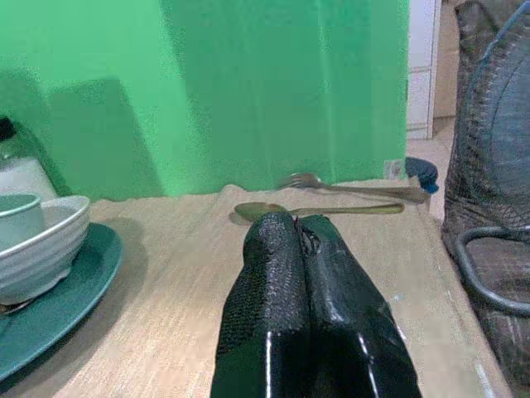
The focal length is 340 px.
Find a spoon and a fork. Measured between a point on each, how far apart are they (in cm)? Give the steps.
Spoon: pixel (251, 211), depth ≈ 39.4 cm
Fork: pixel (301, 180), depth ≈ 43.3 cm
Offset across the image ≈ 7.3 cm
Depth offset = 43.3 − 39.4 = 3.9 cm
Straight-line distance = √(offset across the image² + depth offset²) = √(7.3² + 3.9²) = 8.3 cm
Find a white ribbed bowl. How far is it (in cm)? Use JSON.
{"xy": [37, 263], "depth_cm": 29.0}
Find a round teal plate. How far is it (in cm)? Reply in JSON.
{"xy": [30, 331], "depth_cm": 29.0}
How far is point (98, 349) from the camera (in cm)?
26.7
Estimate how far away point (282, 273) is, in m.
0.067
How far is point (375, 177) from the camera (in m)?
0.415
